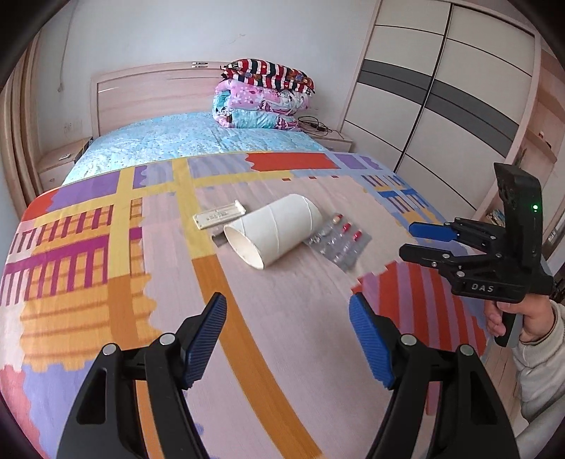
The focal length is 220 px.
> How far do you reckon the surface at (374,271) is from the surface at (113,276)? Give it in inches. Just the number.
10.8
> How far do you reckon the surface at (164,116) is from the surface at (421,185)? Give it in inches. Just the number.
86.3
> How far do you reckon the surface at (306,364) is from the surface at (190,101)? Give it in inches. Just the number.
73.3
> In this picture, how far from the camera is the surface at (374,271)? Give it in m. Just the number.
0.235
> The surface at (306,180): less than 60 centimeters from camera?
Yes.
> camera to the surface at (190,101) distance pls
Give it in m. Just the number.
1.325
